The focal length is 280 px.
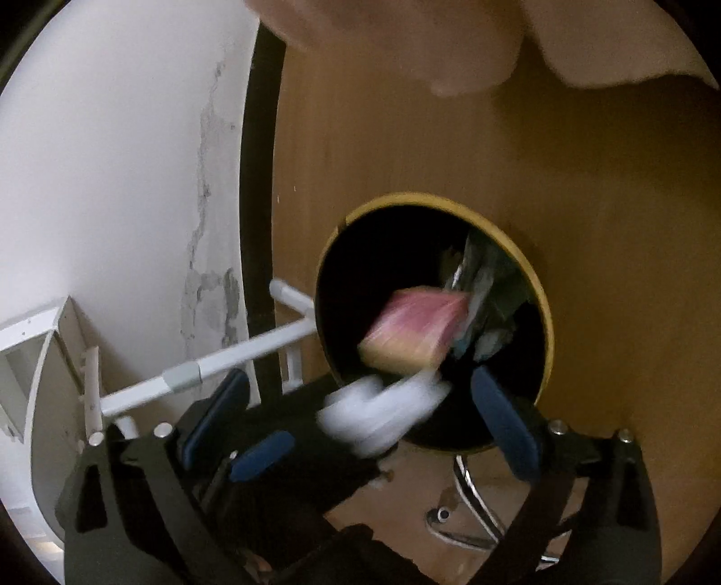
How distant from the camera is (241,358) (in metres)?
0.490

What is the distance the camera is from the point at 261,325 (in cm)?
90.9

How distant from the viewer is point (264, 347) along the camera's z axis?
52.1cm

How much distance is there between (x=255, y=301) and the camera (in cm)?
86.0

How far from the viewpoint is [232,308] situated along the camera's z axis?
0.833 meters

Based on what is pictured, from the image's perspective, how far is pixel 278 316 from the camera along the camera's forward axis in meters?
0.908

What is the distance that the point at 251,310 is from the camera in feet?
2.818

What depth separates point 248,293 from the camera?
2.730 ft

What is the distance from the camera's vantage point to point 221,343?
2.742 feet
